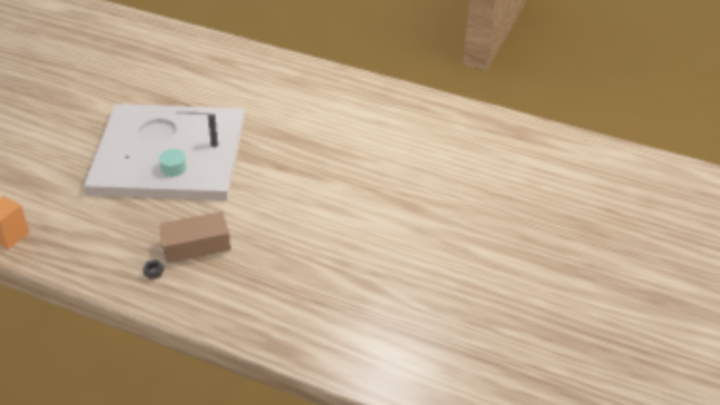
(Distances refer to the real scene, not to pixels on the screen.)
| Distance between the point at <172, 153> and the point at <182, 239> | 140 millimeters |
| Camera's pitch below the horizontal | 43° |
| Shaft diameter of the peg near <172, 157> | 31 millimeters |
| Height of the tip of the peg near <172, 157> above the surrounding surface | 18 millimeters |
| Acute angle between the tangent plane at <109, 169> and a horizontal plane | 0° |
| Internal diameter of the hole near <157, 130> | 48 millimeters |
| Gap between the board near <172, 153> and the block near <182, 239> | 46 millimeters |
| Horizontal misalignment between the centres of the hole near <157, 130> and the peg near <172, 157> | 78 millimeters |
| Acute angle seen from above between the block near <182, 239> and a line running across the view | 17° |
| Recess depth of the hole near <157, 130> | 7 millimeters |
